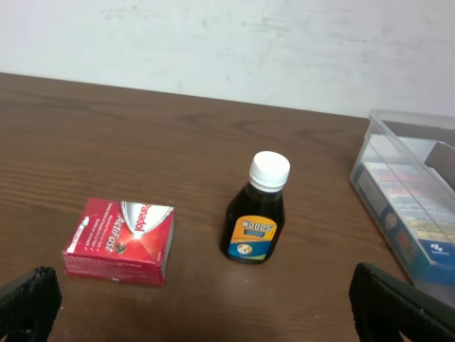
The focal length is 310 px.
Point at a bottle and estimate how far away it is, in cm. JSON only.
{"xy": [255, 218], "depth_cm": 26.3}
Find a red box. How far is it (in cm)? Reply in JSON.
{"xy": [118, 247], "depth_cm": 26.1}
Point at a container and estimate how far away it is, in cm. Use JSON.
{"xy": [426, 171], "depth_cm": 29.4}
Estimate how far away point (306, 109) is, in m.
0.608
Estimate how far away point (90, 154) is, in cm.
42.1
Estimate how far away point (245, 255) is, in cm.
29.1
